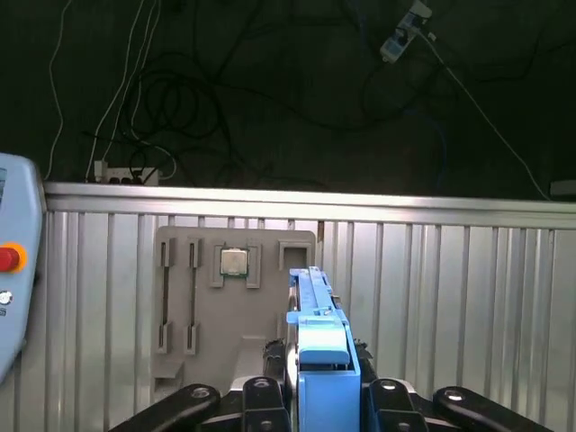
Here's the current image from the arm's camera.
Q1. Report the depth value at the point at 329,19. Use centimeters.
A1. roughly 127.5 centimeters

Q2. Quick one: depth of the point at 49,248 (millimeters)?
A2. roughly 469 millimeters

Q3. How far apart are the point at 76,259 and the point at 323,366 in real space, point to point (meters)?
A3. roughly 0.454 meters

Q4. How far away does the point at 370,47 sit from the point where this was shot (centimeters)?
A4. roughly 128.5 centimeters

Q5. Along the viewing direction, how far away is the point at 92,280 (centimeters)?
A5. roughly 47.0 centimeters

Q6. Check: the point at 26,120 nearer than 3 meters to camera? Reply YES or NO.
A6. YES

